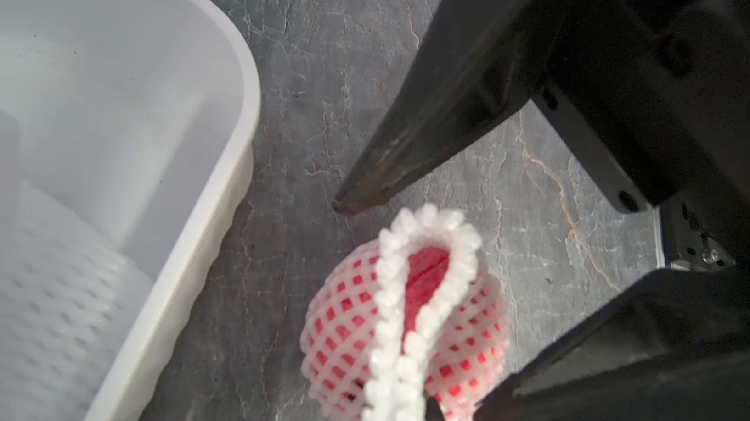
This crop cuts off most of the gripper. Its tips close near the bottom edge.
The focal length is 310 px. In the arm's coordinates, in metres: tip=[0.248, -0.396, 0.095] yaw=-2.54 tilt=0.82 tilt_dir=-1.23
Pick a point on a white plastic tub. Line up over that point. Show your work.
White plastic tub: at (107, 56)
Where the gripper would land: (397, 415)
Error right in the picture ~ -0.137 m
Error up in the picture ~ 0.151 m
Picture right, in the arm's axes = (cos(yaw), sin(yaw)) = (cos(-2.54), sin(-2.54)) = (-0.824, -0.566)
Picture up, in the arm's axes = (-sin(yaw), cos(yaw)) = (0.566, -0.824)
Move = error right * picture right + error up * picture up = -0.137 * (-0.824, -0.566) + 0.151 * (0.566, -0.824) = (0.198, -0.047) m
New position = tip + move = (0.248, -0.396) + (0.198, -0.047) = (0.446, -0.443) m
Length of the move = sqrt(0.198**2 + (-0.047)**2) = 0.204 m
Already lined up (within 0.02 m)? 0.204 >= 0.02, so no
